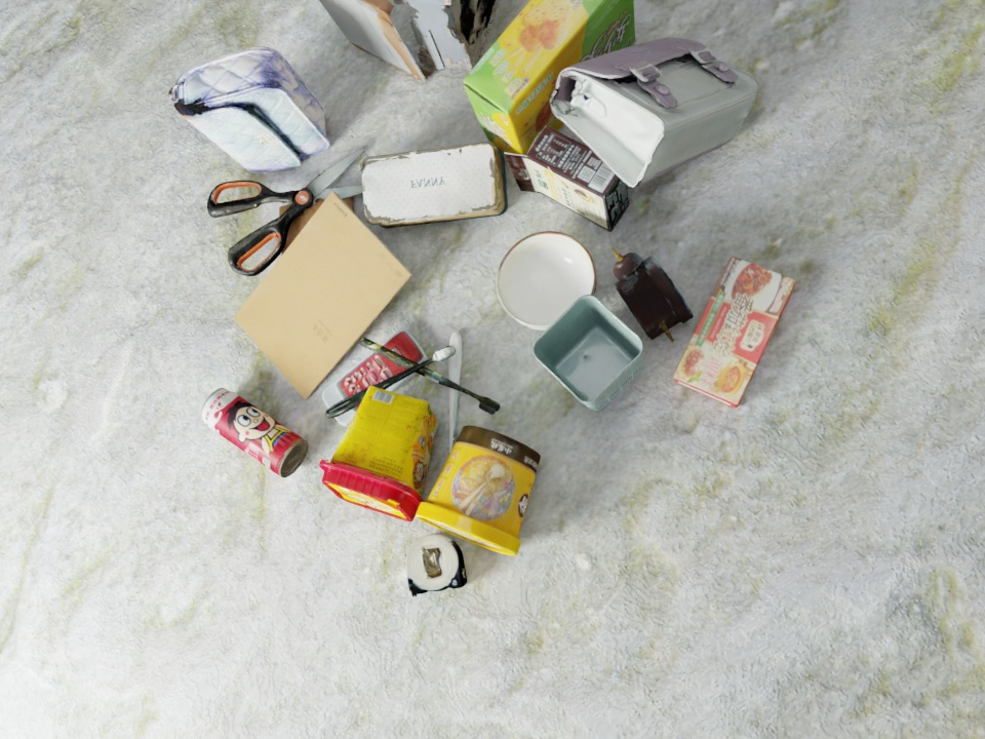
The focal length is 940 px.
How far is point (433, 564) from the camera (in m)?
1.056
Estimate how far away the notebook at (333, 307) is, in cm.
115.4
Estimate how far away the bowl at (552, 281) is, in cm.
107.7
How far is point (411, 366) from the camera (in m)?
1.099
